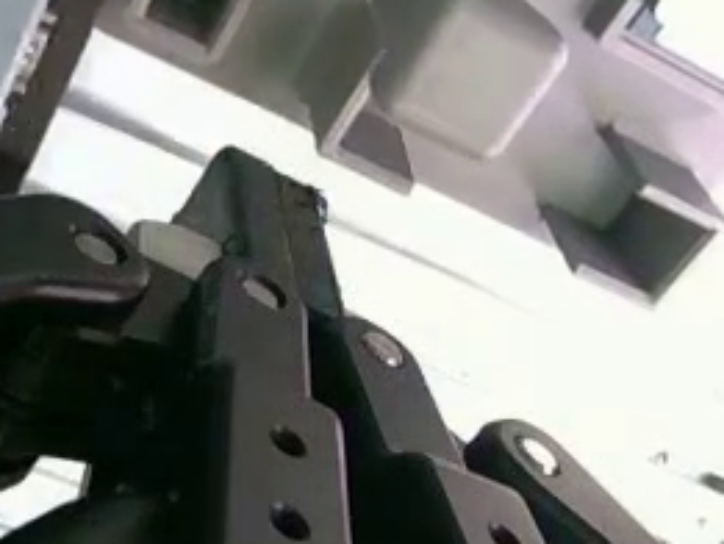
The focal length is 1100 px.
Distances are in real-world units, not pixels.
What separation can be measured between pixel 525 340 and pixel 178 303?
0.325 meters

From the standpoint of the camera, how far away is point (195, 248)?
134 millimetres

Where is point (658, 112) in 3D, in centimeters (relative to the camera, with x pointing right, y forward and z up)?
(9.6, 38.0, 5.2)

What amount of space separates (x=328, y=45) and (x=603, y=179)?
10.7 centimetres

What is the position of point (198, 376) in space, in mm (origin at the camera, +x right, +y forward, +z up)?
(-15, 100, -10)

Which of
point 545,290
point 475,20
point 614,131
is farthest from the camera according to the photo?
point 545,290

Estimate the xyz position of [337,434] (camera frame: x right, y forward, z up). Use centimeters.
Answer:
(-0.2, 9.9, -1.4)

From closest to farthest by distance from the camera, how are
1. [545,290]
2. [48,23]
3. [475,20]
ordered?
1. [475,20]
2. [48,23]
3. [545,290]

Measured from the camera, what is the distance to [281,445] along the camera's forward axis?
9.5cm

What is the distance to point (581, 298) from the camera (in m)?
0.424

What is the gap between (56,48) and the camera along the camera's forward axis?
0.329 metres

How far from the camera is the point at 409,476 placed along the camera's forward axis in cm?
10.3

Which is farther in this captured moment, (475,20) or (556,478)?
(475,20)

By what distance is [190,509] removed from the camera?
0.275 feet

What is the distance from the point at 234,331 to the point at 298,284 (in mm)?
25

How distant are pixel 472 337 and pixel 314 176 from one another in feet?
0.306

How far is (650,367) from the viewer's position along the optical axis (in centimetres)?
44.5

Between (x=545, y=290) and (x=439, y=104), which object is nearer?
(x=439, y=104)

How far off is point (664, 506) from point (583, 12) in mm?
227

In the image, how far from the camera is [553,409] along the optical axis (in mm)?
452

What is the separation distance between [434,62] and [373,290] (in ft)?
0.675

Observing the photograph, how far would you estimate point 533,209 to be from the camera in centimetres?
39.6

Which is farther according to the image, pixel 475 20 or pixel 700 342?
pixel 700 342
